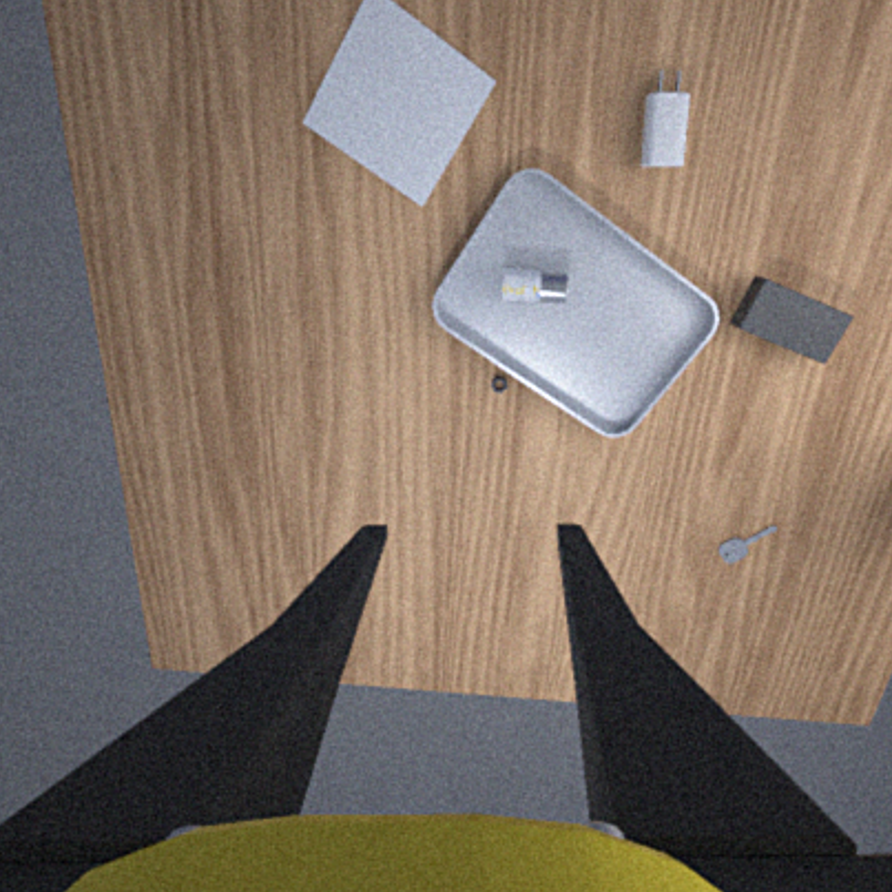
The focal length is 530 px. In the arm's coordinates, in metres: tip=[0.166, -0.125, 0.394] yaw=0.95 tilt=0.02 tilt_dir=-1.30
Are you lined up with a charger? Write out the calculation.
Charger: pixel (665, 127)
Going straight down, the gripper lands at: (505, 307)
Offset right in the image ≈ 0.116 m
Offset up in the image ≈ 0.131 m
Image right, in the arm's axes = (cos(yaw), sin(yaw)) = (cos(0.95), sin(0.95)) = (0.582, 0.813)
Image up, in the arm's axes = (-sin(yaw), cos(yaw)) = (-0.813, 0.582)
Move = offset right × image right + offset up × image up = 0.116 × (0.582, 0.813) + 0.131 × (-0.813, 0.582) = (-0.039, 0.171) m
New position = tip + move = (0.166, -0.125) + (-0.039, 0.171) = (0.127, 0.046) m
Length of the move = √((-0.039)² + 0.171²) = 0.175 m
Lined up (within 0.02 m)? 0.175 ≥ 0.02, so no
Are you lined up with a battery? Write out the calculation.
Battery: pixel (534, 286)
Going straight down, the gripper lands at: (505, 307)
Offset right in the image ≈ 0.024 m
Offset up in the image ≈ 0.020 m
Image right, in the arm's axes = (cos(yaw), sin(yaw)) = (cos(0.95), sin(0.95)) = (0.582, 0.813)
Image up, in the arm's axes = (-sin(yaw), cos(yaw)) = (-0.813, 0.582)
Move = offset right × image right + offset up × image up = 0.024 × (0.582, 0.813) + 0.020 × (-0.813, 0.582) = (-0.002, 0.031) m
New position = tip + move = (0.166, -0.125) + (-0.002, 0.031) = (0.164, -0.094) m
Length of the move = √((-0.002)² + 0.031²) = 0.031 m
Lined up (within 0.02 m)? 0.031 ≥ 0.02, so no
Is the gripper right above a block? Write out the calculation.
Block: pixel (791, 319)
Going straight down, the gripper lands at: (505, 307)
Offset right in the image ≈ 0.229 m
Offset up in the image ≈ -0.007 m
Image right, in the arm's axes = (cos(yaw), sin(yaw)) = (cos(0.95), sin(0.95)) = (0.582, 0.813)
Image up, in the arm's axes = (-sin(yaw), cos(yaw)) = (-0.813, 0.582)
Move = offset right × image right + offset up × image up = 0.229 × (0.582, 0.813) + (-0.007) × (-0.813, 0.582) = (0.139, 0.182) m
New position = tip + move = (0.166, -0.125) + (0.139, 0.182) = (0.305, 0.057) m
Length of the move = √(0.139² + 0.182²) = 0.229 m
Lined up (within 0.02 m)? 0.229 ≥ 0.02, so no
